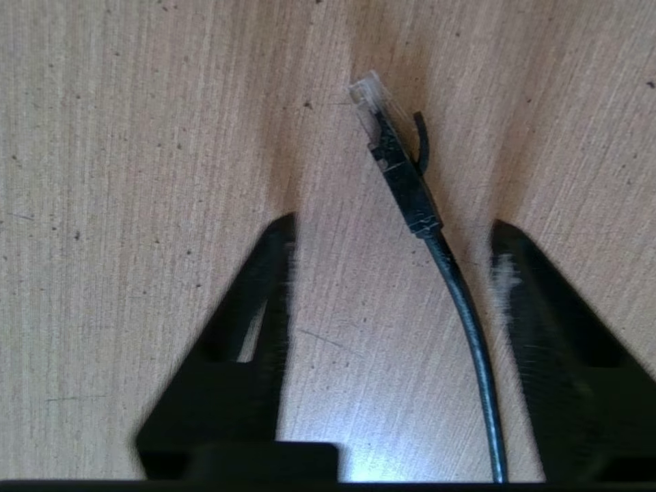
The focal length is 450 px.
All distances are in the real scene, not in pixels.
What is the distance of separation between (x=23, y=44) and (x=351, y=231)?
8.6 centimetres

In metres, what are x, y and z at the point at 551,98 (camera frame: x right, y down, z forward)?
(0.054, -0.036, 0.106)

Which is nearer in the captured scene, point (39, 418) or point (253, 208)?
point (253, 208)

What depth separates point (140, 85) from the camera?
0.107 m

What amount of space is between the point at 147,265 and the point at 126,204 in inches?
0.69

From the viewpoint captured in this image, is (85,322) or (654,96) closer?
(654,96)

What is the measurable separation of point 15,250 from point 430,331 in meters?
0.117

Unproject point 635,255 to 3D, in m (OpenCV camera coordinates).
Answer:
(0.090, 0.003, 0.125)

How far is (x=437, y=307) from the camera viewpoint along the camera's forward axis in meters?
0.130

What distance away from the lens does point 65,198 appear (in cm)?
11.8

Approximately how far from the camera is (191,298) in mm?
129

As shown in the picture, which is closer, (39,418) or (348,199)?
(348,199)

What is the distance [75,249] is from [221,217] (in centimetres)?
4.0

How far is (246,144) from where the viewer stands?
0.112m

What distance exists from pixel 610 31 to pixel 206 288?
121mm

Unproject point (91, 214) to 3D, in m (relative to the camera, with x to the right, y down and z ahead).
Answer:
(-0.061, -0.008, 0.119)

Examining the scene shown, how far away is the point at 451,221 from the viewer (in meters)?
0.121

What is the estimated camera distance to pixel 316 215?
4.68 inches

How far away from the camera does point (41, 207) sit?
119 millimetres

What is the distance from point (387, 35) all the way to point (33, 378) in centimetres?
14.2

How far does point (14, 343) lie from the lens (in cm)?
13.6
